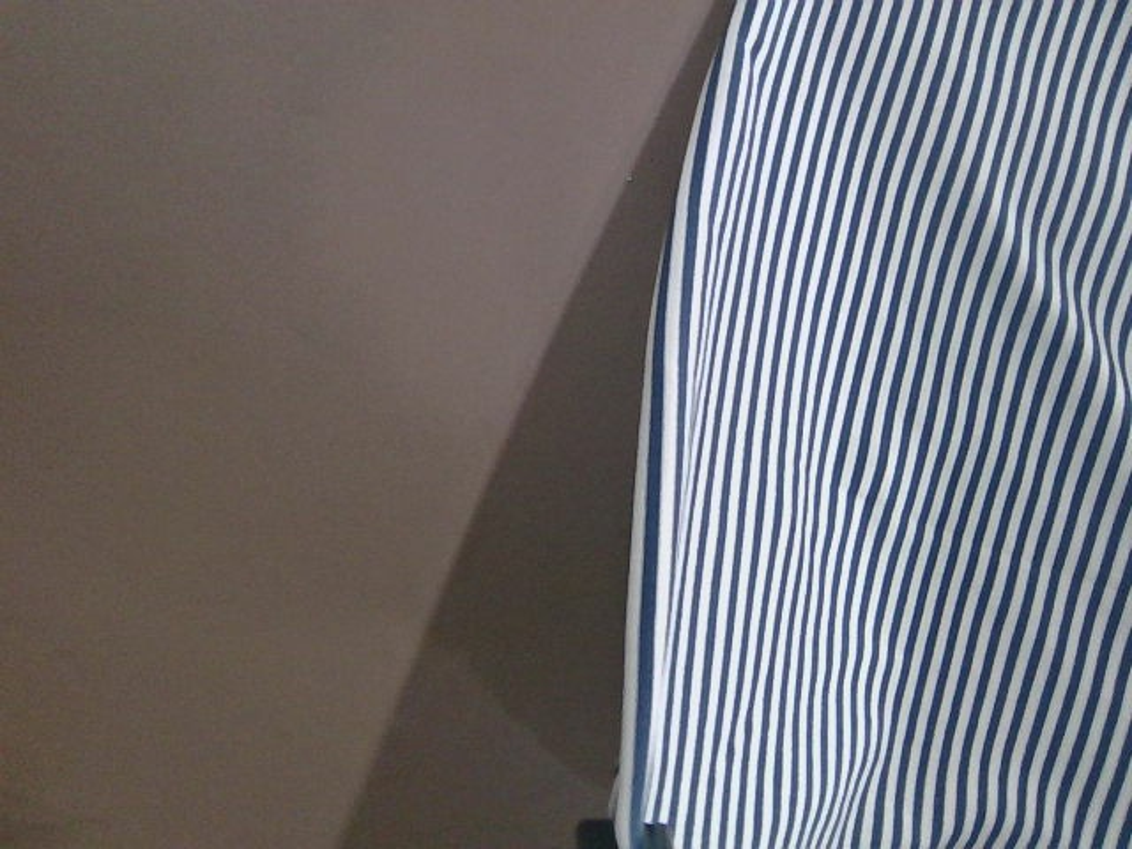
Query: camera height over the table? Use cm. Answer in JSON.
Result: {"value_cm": 23.8}
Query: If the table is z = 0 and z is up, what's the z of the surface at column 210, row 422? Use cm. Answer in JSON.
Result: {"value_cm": 0.0}
